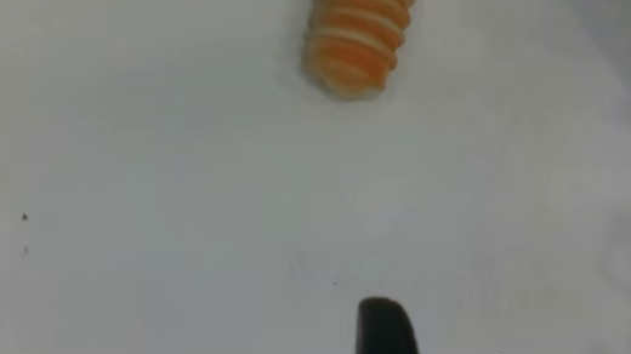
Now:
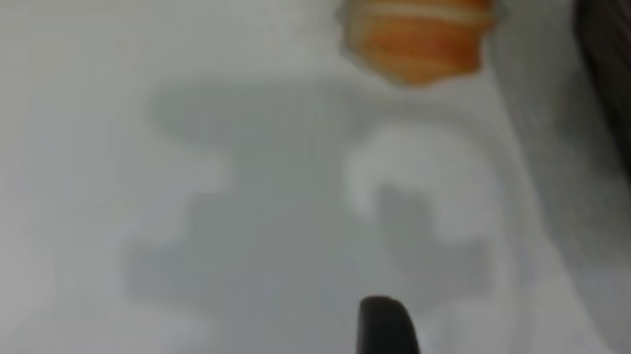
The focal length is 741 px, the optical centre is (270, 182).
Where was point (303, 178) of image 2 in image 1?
[257, 140]
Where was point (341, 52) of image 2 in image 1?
[298, 69]
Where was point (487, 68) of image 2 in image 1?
[391, 99]
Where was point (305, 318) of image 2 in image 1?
[237, 232]
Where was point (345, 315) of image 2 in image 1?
[266, 236]
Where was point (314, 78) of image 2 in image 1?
[278, 81]
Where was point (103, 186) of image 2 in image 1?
[118, 116]
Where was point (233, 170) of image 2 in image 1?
[210, 125]
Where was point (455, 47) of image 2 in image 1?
[370, 64]
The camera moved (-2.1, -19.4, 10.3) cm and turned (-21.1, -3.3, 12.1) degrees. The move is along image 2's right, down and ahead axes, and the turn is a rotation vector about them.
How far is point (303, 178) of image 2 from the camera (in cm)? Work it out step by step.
Match in image 1: (257, 140)
Lens distortion: small
Corrected for the turn = (257, 140) rotated by (21.1, 3.3, -12.1) degrees = (260, -152)
Disparity in y = -152 − 178 = -330 px
Pixels from centre = -152 − 182 = -334 px
Depth = (focal length × move down − pixels from centre × move ahead) ÷ disparity = (741 × (-19.4) − (-334) × 10.3) ÷ (-330) = (-14375.4 − (-3440.2)) ÷ (-330) = -10935.2 ÷ (-330) = 33.1 cm
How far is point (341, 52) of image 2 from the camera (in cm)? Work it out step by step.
Match in image 1: (298, 69)
Lens distortion: small
Corrected for the turn = (298, 69) rotated by (21.1, 3.3, -12.1) degrees = (288, -250)
Disparity in y = -250 − 52 = -302 px
Pixels from centre = -250 − 182 = -432 px
Depth = (focal length × move down − pixels from centre × move ahead) ÷ disparity = (741 × (-19.4) − (-432) × 10.3) ÷ (-302) = (-14375.4 − (-4449.6)) ÷ (-302) = -9925.8 ÷ (-302) = 32.9 cm
